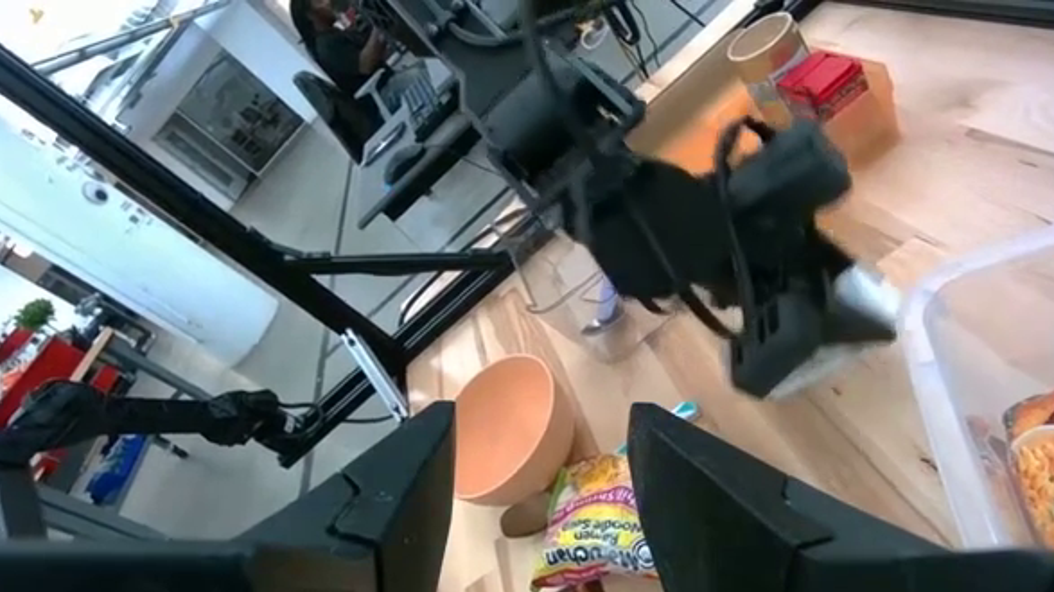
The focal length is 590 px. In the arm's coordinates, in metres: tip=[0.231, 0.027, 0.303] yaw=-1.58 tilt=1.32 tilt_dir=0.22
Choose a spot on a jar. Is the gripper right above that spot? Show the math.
Jar: at (860, 298)
Where the gripper would land: below the picture
Offset right in the picture ≈ 0.076 m
Offset up in the picture ≈ 0.213 m
Picture right, in the arm's axes = (cos(yaw), sin(yaw)) = (cos(-1.58), sin(-1.58)) = (-0.009, -1.000)
Picture up, in the arm's axes = (-sin(yaw), cos(yaw)) = (1.000, -0.009)
Move = offset right × picture right + offset up × picture up = 0.076 × (-0.009, -1.000) + 0.213 × (1.000, -0.009) = (0.212, -0.078) m
Target = tip + move = (0.231, 0.027) + (0.212, -0.078) = (0.443, -0.051) m
Length of the move = √(0.212² + (-0.078)²) = 0.226 m
Lined up (within 0.02 m)? 0.226 ≥ 0.02, so no
